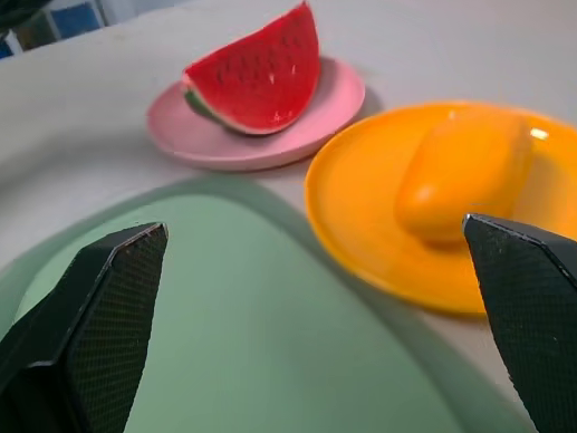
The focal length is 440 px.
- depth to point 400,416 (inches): 7.1
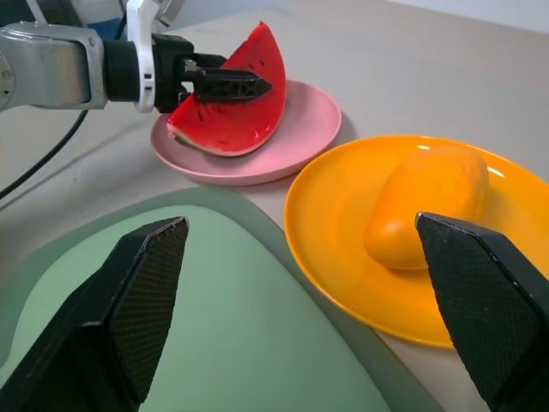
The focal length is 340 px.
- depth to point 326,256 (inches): 8.9
